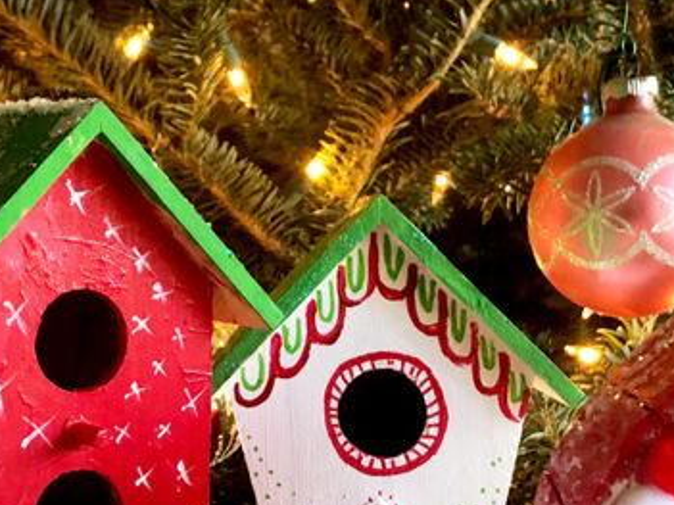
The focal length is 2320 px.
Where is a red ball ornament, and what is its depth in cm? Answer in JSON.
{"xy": [630, 210], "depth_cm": 69.5}
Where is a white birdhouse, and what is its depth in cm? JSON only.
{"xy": [385, 452], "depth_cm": 78.9}
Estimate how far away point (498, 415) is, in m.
0.76
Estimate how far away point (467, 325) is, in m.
0.76
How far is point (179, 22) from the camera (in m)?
0.81
